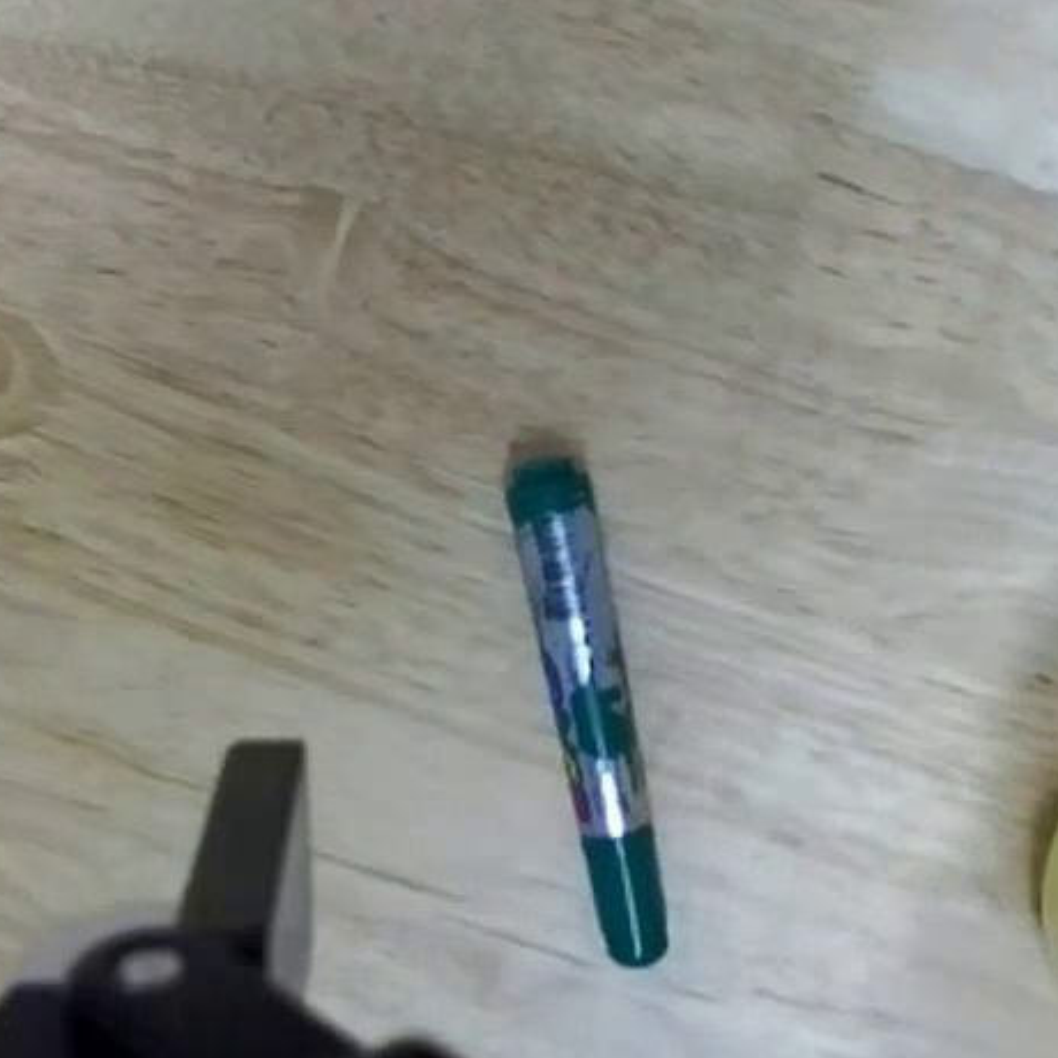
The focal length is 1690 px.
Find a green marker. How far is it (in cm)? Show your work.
Pixel: (553, 509)
Edge pixels: (540, 456), (651, 962)
Span in pixels = sqrt((651 - 540)**2 + (962 - 456)**2) = 518 px
True span ~ 12.0 cm
Distance from the camera = focal length * true span / span in pixels = 1690 * 12.0 / 518 = 39.2 cm
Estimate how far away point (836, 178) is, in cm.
37.7
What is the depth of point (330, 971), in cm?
41.1
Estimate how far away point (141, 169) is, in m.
0.388
